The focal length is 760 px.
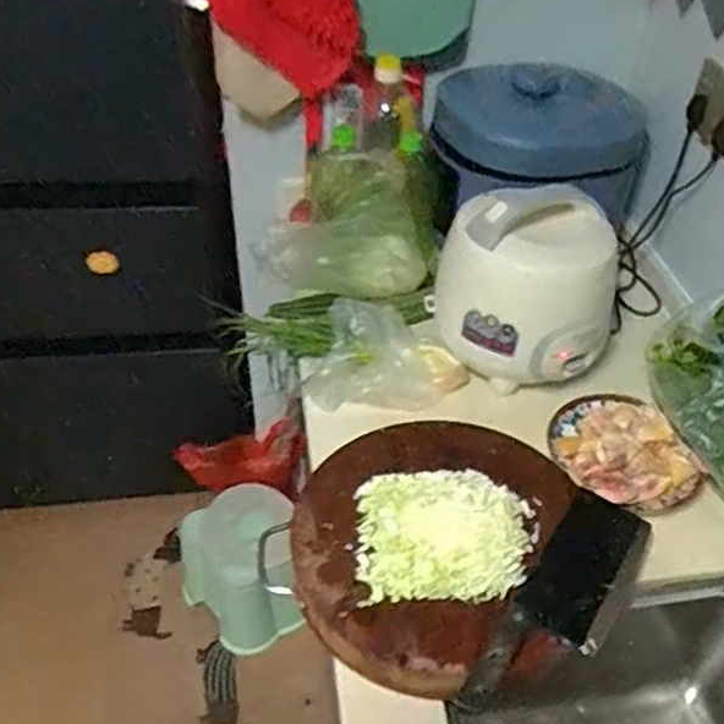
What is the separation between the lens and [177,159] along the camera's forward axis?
89.4cm

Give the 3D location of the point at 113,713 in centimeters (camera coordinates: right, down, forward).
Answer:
(-49.7, 71.4, 155.1)

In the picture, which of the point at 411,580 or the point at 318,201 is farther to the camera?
the point at 318,201

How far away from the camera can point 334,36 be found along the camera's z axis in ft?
3.816

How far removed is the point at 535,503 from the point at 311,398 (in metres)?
0.318

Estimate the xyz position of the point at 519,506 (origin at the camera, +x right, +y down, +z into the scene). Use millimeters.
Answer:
(170, 158, 793)

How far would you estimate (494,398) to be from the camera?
100.2 cm

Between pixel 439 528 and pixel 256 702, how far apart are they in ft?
3.146

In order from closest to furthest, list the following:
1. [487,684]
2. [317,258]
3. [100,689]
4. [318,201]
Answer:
[487,684] < [317,258] < [318,201] < [100,689]

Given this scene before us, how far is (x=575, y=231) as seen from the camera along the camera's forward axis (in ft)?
3.002

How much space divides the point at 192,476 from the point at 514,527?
3.772 ft

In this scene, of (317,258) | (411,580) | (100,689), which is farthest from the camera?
(100,689)

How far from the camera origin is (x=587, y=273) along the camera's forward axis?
90.4 centimetres

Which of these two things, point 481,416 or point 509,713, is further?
point 481,416

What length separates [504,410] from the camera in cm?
100.8

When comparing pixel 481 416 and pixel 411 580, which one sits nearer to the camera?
pixel 411 580

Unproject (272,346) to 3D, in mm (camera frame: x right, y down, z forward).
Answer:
(-125, -17, 1112)

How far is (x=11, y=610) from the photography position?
5.755 ft

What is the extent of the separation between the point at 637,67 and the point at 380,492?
0.873 m

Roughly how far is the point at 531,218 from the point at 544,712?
59.4 centimetres

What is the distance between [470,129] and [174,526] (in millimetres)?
1113

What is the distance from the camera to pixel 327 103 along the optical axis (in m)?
1.234

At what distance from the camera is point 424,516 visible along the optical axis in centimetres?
75.6
